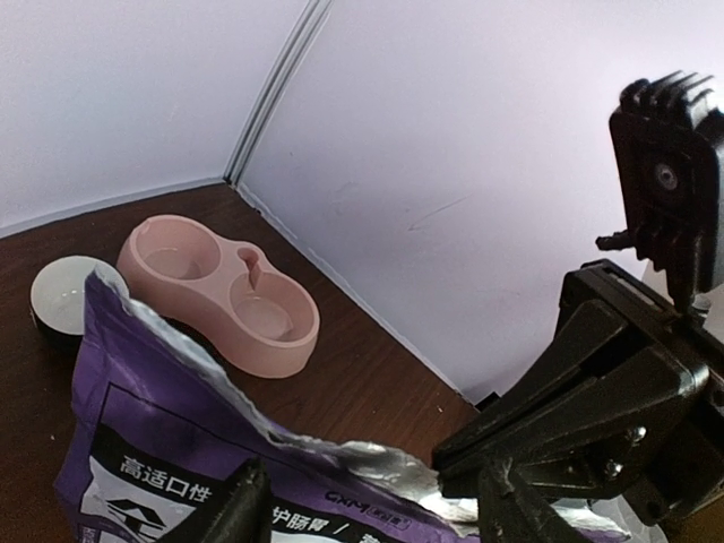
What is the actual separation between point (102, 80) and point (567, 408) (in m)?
0.588

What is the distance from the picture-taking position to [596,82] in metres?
0.455

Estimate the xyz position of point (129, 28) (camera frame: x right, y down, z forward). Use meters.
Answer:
(-0.315, -0.331, 0.348)

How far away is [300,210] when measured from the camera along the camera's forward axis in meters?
0.740

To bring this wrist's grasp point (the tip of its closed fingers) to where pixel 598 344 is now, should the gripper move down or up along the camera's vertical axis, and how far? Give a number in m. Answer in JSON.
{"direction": "up", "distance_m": 0.034}

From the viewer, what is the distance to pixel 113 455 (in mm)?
80

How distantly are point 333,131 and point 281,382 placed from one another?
45.1cm

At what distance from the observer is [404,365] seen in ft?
2.065

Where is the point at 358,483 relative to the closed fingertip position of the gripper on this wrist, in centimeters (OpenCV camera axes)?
(-0.5, 0.9, 1.3)

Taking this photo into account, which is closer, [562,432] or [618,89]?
[562,432]

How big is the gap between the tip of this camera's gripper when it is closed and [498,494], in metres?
0.033

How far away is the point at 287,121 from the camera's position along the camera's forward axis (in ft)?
2.264

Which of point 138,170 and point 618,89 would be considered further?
point 138,170

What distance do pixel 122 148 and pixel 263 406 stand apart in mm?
447

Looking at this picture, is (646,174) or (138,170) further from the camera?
(138,170)

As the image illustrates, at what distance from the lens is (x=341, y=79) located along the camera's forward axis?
622 mm

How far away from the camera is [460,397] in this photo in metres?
0.648

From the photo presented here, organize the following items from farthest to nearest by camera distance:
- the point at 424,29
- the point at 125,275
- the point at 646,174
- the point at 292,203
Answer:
the point at 292,203 > the point at 424,29 > the point at 125,275 > the point at 646,174

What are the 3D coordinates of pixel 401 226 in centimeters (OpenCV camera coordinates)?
(5.1, -10.1, 66.6)

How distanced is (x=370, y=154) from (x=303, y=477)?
0.614 m

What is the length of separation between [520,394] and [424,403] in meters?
0.507

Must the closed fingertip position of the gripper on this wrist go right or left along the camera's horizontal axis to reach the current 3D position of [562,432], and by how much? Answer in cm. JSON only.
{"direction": "right", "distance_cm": 5.3}

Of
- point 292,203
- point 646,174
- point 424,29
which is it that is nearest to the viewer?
point 646,174

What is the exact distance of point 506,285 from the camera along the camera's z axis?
2.035 feet

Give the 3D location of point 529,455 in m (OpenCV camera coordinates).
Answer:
(0.045, 0.049, 0.096)

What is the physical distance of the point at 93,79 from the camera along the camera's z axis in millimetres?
358

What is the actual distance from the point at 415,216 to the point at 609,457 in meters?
0.571
